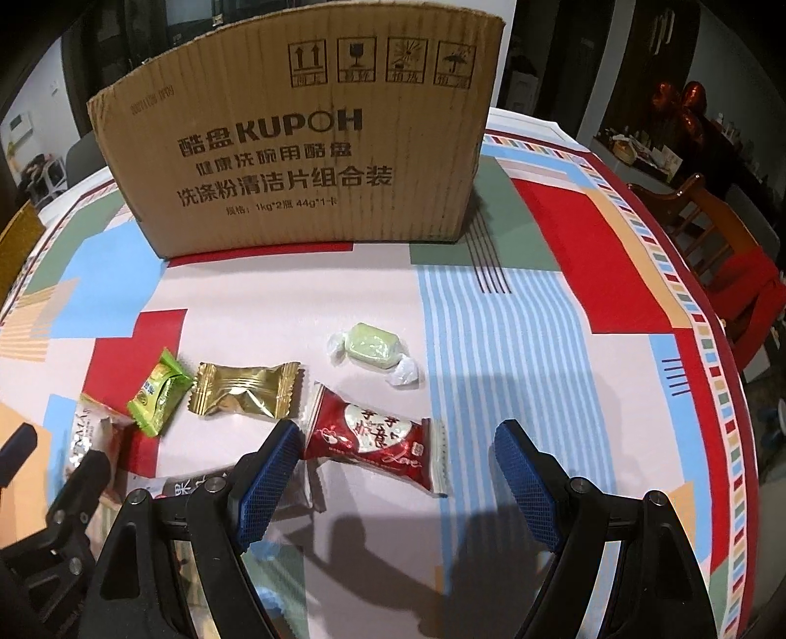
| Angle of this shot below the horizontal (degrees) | 55 deg |
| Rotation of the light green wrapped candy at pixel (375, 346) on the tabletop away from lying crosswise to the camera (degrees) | 22 deg |
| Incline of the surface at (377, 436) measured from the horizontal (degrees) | 2 deg |
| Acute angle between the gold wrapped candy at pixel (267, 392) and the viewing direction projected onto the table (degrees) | 84 deg |
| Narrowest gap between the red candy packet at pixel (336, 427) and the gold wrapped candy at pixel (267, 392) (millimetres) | 11 millimetres |
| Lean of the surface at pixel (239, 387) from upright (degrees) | 83 deg |
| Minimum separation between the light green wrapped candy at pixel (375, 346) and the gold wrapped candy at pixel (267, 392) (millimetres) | 17 millimetres |
